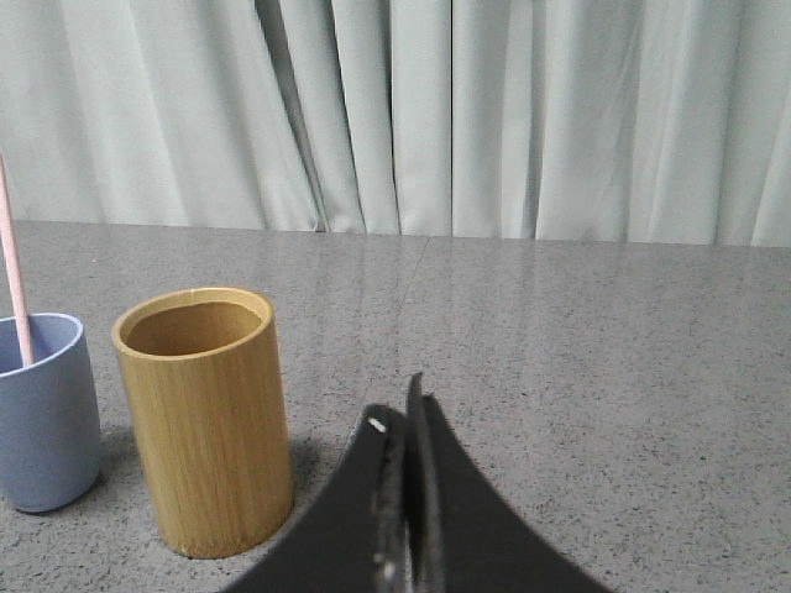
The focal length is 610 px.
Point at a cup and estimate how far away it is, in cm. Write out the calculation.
Location: (51, 435)
Endpoints: (50, 314), (50, 509)
Size in pixels = 509 - 314 = 195 px
Real size: about 11.9 cm
Depth = focal length * real size / size in pixels = 610 * 11.9 / 195 = 37.2 cm
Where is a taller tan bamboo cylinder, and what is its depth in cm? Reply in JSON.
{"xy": [199, 361], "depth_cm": 29.0}
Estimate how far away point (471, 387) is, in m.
0.485
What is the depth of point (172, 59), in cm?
77.9
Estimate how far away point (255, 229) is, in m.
0.862
